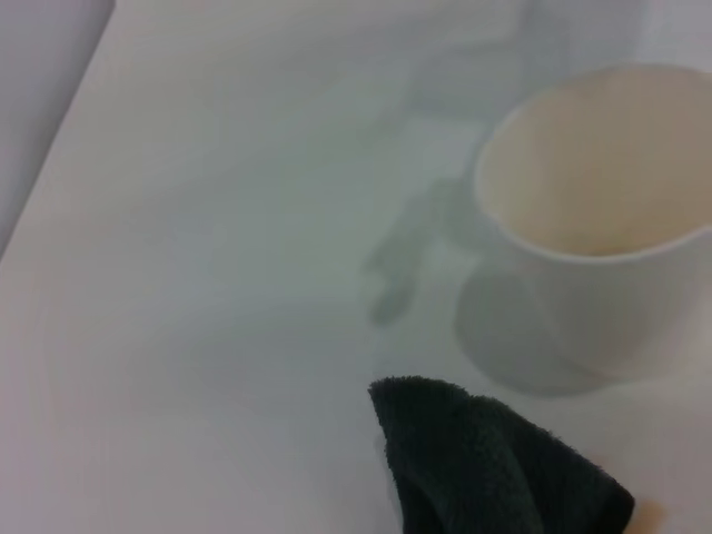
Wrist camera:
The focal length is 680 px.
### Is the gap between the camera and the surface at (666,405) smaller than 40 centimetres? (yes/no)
Yes

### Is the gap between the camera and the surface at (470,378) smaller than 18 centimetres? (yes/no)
No

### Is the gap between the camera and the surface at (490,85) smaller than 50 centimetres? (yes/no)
Yes

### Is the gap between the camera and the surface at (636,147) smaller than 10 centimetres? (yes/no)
No

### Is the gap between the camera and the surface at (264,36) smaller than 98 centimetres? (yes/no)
Yes

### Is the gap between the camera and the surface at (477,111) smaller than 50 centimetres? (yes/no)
Yes

